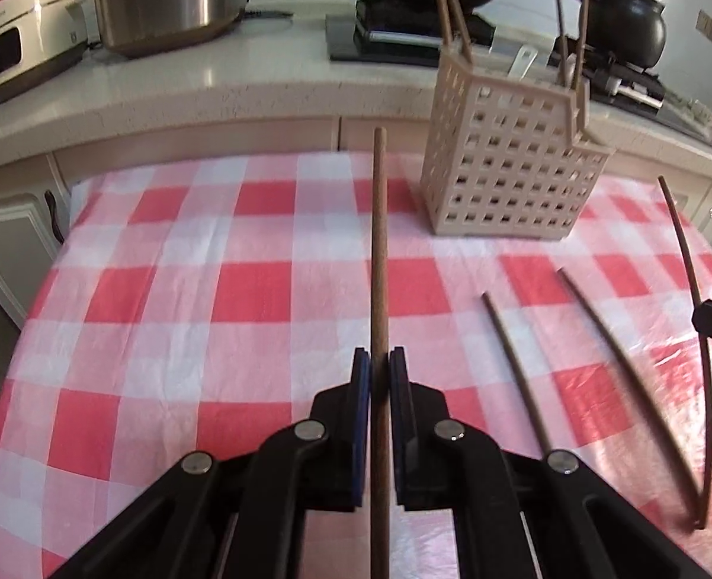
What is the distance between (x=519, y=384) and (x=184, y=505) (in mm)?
213

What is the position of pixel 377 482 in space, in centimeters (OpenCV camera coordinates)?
(0.6, 6.4, 11.0)

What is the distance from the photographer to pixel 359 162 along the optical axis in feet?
1.255

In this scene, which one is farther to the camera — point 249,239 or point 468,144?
point 249,239

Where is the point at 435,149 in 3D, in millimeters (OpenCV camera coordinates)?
(67, -120, 291)

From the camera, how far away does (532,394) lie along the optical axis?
0.210 meters

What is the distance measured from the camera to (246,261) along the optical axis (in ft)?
0.912

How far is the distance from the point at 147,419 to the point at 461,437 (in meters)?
0.194

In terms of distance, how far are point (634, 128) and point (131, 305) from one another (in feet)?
1.970

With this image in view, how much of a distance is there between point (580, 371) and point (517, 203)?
5.78 inches

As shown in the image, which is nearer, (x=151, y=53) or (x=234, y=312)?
(x=234, y=312)

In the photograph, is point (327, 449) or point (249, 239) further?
point (249, 239)

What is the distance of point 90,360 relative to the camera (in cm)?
20.6

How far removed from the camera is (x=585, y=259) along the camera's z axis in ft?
0.999

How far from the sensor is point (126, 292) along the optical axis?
0.248 meters

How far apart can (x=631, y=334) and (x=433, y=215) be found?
205 mm

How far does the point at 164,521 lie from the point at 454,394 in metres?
0.188

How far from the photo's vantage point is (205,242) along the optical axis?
0.289 metres

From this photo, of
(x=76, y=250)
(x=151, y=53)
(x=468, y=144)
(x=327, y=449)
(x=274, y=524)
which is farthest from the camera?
(x=151, y=53)

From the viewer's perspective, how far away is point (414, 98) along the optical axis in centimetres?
32.6

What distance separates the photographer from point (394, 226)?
315 millimetres

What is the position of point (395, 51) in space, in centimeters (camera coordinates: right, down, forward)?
(4.6, -30.2, 39.4)

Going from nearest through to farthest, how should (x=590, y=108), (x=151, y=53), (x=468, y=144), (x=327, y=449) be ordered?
(x=327, y=449) < (x=468, y=144) < (x=590, y=108) < (x=151, y=53)
